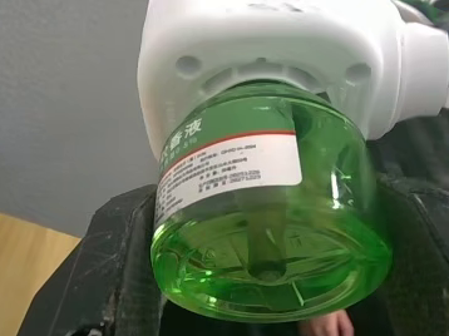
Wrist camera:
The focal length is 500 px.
**Question:** how wide would u say the green liquid bottle seen at (285, 267) is
Use a full sentence.
**Answer:** Width-wise, the green liquid bottle seen at (285, 267) comes in at 3.8 cm.

